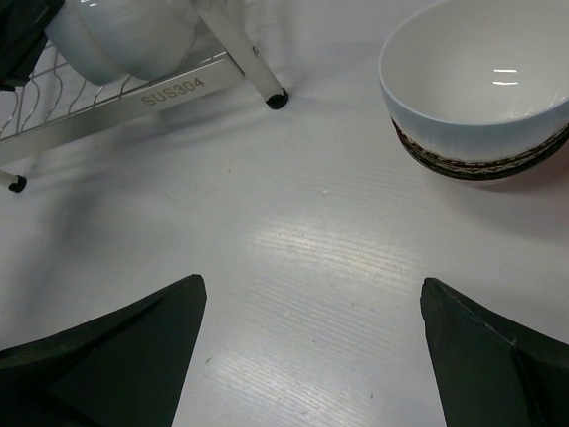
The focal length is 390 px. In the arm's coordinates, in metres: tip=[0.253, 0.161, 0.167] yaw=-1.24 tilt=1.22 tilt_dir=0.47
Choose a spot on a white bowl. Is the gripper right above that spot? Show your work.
White bowl: at (147, 35)
Going straight down, the gripper lands at: (398, 324)
Gap right in the image ≈ -0.179 m
Gap up in the image ≈ 0.239 m
Image right, in the arm's axes = (cos(yaw), sin(yaw)) = (cos(-1.24), sin(-1.24)) = (0.325, -0.946)
Image up, in the arm's axes = (-sin(yaw), cos(yaw)) = (0.946, 0.325)
Move = gap right · image right + gap up · image up = -0.179 · (0.325, -0.946) + 0.239 · (0.946, 0.325) = (0.168, 0.247) m
Goal = tip + move = (0.253, 0.161) + (0.168, 0.247) = (0.421, 0.408) m
Length of the move = √(0.168² + 0.247²) = 0.299 m
Lined up (within 0.02 m)? 0.299 ≥ 0.02, so no
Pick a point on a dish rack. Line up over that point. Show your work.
Dish rack: at (213, 69)
Going straight down, the gripper lands at: (398, 324)
Gap right in the image ≈ -0.133 m
Gap up in the image ≈ 0.214 m
Image right, in the arm's axes = (cos(yaw), sin(yaw)) = (cos(-1.24), sin(-1.24)) = (0.325, -0.946)
Image up, in the arm's axes = (-sin(yaw), cos(yaw)) = (0.946, 0.325)
Move = gap right · image right + gap up · image up = -0.133 · (0.325, -0.946) + 0.214 · (0.946, 0.325) = (0.159, 0.195) m
Goal = tip + move = (0.253, 0.161) + (0.159, 0.195) = (0.412, 0.356) m
Length of the move = √(0.159² + 0.195²) = 0.252 m
Lined up already (within 0.02 m)? 0.252 ≥ 0.02, so no
